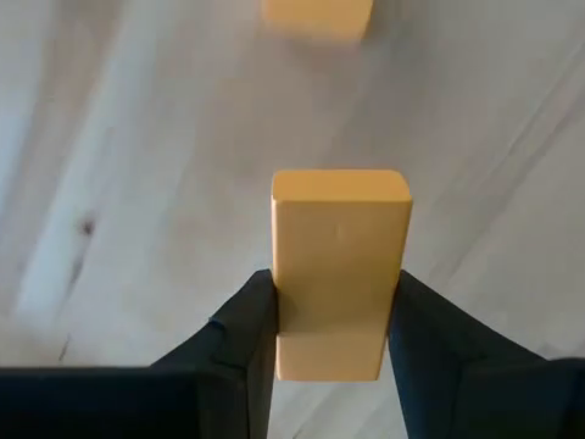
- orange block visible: Y.
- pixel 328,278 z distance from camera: 4 in.
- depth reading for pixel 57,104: 6 in.
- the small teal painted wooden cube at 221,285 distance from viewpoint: No small teal painted wooden cube in this image.
